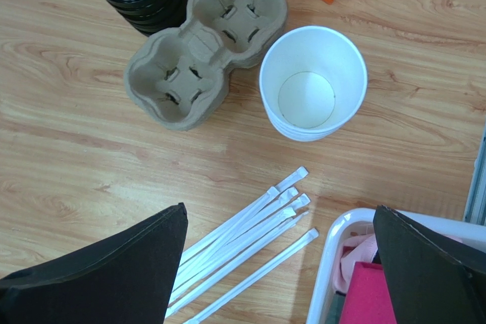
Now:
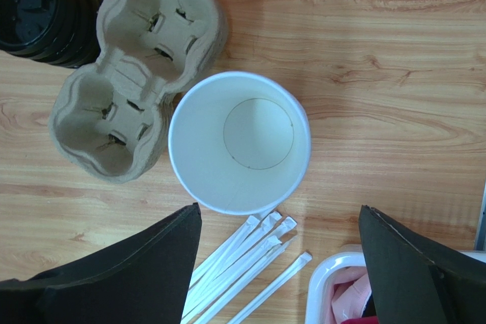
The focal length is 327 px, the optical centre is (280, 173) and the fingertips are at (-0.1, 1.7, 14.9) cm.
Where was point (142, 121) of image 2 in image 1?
[198, 87]
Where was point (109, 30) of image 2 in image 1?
[197, 5]
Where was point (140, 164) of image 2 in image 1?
[196, 115]
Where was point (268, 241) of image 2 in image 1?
[283, 213]
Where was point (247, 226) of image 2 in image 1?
[266, 196]
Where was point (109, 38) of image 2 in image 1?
[195, 11]
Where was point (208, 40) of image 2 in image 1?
[273, 28]
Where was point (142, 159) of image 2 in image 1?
[199, 111]
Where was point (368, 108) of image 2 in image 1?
[382, 111]
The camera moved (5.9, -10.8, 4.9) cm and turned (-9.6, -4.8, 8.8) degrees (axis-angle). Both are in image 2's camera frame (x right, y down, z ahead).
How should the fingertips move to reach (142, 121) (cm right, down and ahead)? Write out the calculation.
Same point in image 1: (198, 87)
Lens distortion: small
With the camera's turn undone = (198, 87) rotated by (9.6, 4.8, -8.8) degrees = (206, 40)
Disparity in y = 40 − 121 = -81 px
Pixels from centre = 40 − 173 = -133 px
Depth = (focal length × move down − pixels from centre × move ahead) / disparity = (327 × (-10.8) − (-133) × 4.9) / (-81) = (-3531.6 − (-651.7)) / (-81) = -2879.9 / (-81) = 35.6 cm
Right of the camera ≈ -15.2 cm
Down from the camera ≈ -5.8 cm
From the fingertips = (right, down, depth) − fingertips = (-15.2, -5.8, 35.6) − (-0.1, 1.7, 14.9) = (-15.1, -7.5, 20.7) cm
Between the fingers? no
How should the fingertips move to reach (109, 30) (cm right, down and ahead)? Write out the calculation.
Same point in image 1: (197, 5)
Lens distortion: small
With the camera's turn undone = (197, 5) rotated by (9.6, 4.8, -8.8) degrees = (188, -52)
Disparity in y = -52 − 30 = -82 px
Pixels from centre = -52 − 173 = -225 px
Depth = (focal length × move down − pixels from centre × move ahead) / disparity = (327 × (-10.8) − (-225) × 4.9) / (-82) = (-3531.6 − (-1102.5)) / (-82) = -2429.1 / (-82) = 29.6 cm
Right of the camera ≈ -15.7 cm
Down from the camera ≈ -13.2 cm
From the fingertips = (right, down, depth) − fingertips = (-15.7, -13.2, 29.6) − (-0.1, 1.7, 14.9) = (-15.6, -14.9, 14.7) cm
Between the fingers? no
